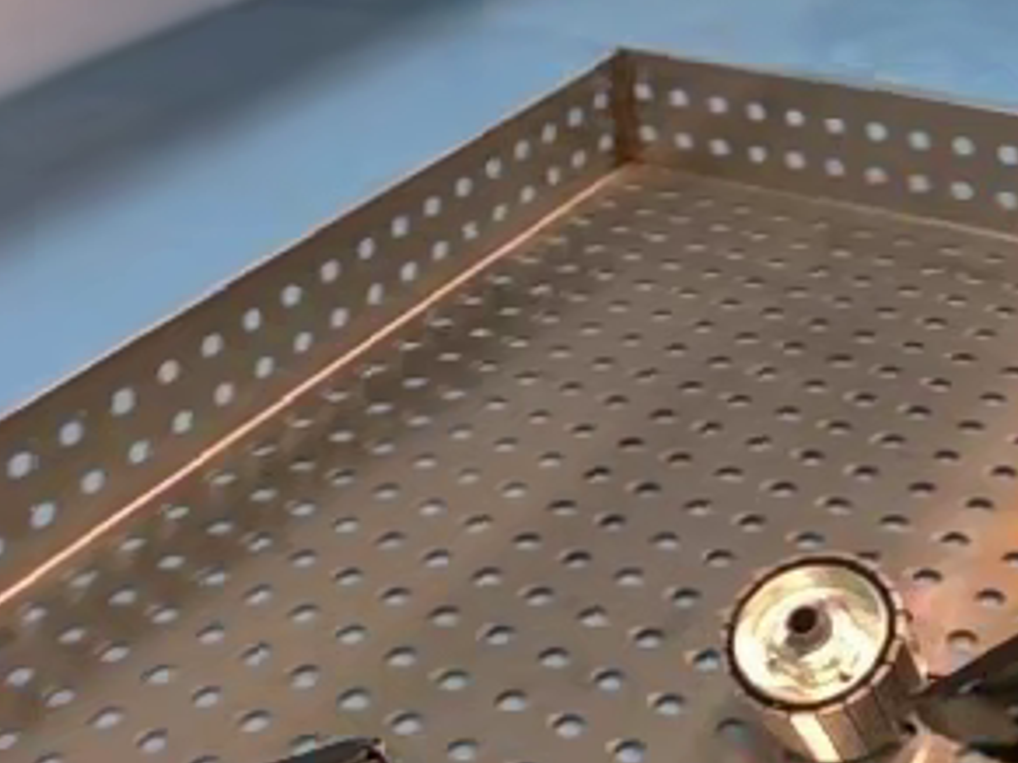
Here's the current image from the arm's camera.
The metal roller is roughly 0.033 m across.
